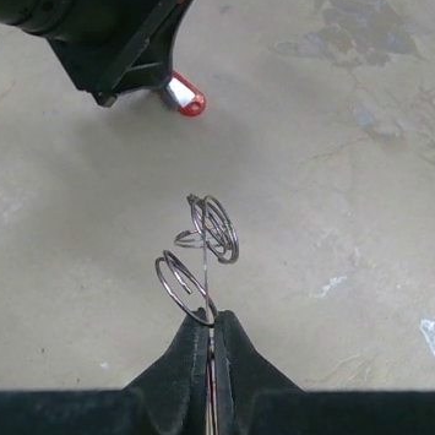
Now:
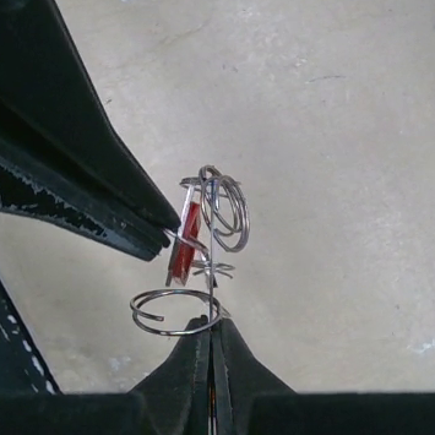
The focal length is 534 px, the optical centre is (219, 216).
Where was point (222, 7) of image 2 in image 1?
[24, 63]
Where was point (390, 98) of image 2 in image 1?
[205, 84]
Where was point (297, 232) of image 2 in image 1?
[164, 232]
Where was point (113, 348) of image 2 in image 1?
hidden
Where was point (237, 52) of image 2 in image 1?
[51, 95]
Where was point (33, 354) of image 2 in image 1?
out of view
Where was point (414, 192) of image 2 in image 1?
[259, 156]
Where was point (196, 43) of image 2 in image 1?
[11, 102]
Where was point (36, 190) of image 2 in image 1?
moved
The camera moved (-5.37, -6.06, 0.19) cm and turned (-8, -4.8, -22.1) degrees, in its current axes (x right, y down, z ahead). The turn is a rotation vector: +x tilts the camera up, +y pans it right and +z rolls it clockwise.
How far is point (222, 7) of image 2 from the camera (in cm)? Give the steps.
Match in image 1: (24, 63)
Lens distortion: small
Corrected for the turn = (24, 63) rotated by (8, 4.8, 22.1) degrees = (151, -73)
Shift in y = -73 - 7 = -80 px
Pixels from centre = -73 - 216 = -289 px
Depth = (focal length * move down - pixels from centre * move ahead) / shift = (534 * (-6.06) - (-289) * 0.19) / (-80) = (-3236.04 - (-54.91)) / (-80) = -3181.13 / (-80) = 39.8 cm
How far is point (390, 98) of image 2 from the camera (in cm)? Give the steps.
Match in image 1: (205, 84)
Lens distortion: small
Corrected for the turn = (205, 84) rotated by (8, 4.8, 22.1) degrees = (317, 16)
Shift in y = 16 - 98 = -82 px
Pixels from centre = 16 - 216 = -200 px
Depth = (focal length * move down - pixels from centre * move ahead) / shift = (534 * (-6.06) - (-200) * 0.19) / (-82) = (-3236.04 - (-38)) / (-82) = -3198.04 / (-82) = 39.0 cm
